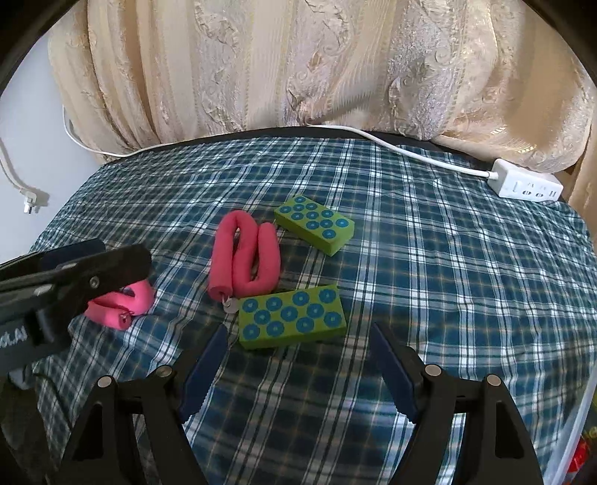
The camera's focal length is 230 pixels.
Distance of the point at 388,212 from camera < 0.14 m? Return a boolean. false
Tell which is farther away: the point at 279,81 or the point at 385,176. the point at 279,81
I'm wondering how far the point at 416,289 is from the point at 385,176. 0.145 m
